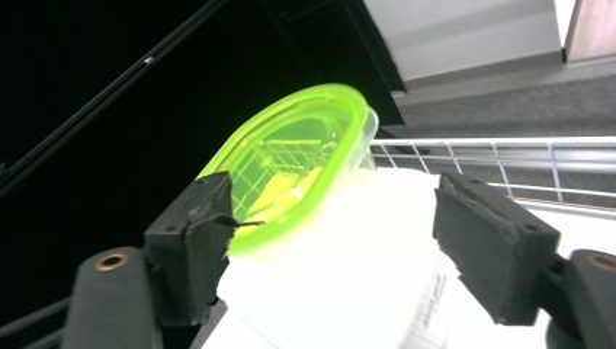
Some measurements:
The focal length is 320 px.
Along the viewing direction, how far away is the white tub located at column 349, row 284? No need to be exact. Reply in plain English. Looks like 15 cm.
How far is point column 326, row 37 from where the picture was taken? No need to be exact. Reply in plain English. 132 cm from the camera.
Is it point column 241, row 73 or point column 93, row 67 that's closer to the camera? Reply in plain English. Point column 93, row 67, I think.
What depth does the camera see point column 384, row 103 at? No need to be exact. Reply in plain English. Approximately 146 cm.
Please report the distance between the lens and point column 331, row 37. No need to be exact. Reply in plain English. About 131 cm from the camera.
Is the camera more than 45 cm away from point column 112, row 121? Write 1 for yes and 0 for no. 1
